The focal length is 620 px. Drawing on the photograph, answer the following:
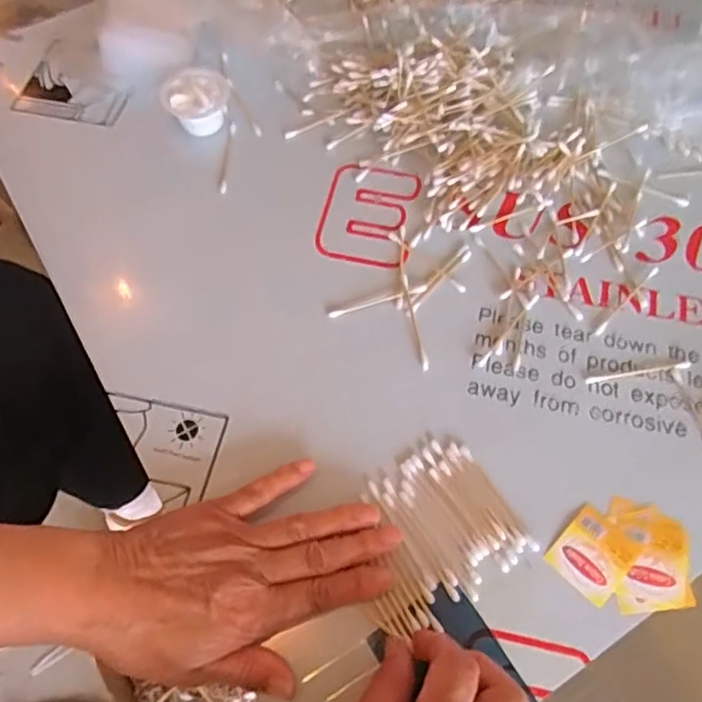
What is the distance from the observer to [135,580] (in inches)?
12.31

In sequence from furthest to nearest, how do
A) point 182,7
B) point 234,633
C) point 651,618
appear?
point 182,7 > point 651,618 > point 234,633

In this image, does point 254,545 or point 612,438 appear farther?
point 612,438

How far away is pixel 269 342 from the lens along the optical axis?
0.422m

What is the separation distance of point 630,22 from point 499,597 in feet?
1.591

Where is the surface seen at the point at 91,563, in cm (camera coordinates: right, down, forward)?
(-12.9, 10.5, 30.8)

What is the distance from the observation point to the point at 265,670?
31.5cm

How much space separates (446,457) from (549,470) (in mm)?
64

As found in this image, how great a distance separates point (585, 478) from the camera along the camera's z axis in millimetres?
379

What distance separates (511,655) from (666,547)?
0.110 m

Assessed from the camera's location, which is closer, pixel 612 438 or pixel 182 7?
pixel 612 438

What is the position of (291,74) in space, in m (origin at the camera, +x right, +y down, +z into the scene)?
(-0.050, -0.232, 0.522)

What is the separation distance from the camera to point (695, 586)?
354mm

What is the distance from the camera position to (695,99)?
481 millimetres

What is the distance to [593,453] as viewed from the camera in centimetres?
38.8

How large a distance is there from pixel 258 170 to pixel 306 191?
0.042 metres

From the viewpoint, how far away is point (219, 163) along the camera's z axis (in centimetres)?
48.6

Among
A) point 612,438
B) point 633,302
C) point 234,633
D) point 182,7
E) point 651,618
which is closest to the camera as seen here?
point 234,633

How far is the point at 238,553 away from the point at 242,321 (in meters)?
0.161

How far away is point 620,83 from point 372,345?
283mm

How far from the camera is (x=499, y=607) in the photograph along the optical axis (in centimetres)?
34.8

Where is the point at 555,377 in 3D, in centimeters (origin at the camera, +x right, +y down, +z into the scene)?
(13.6, 1.7, 41.2)

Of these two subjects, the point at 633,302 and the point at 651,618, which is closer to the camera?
the point at 651,618
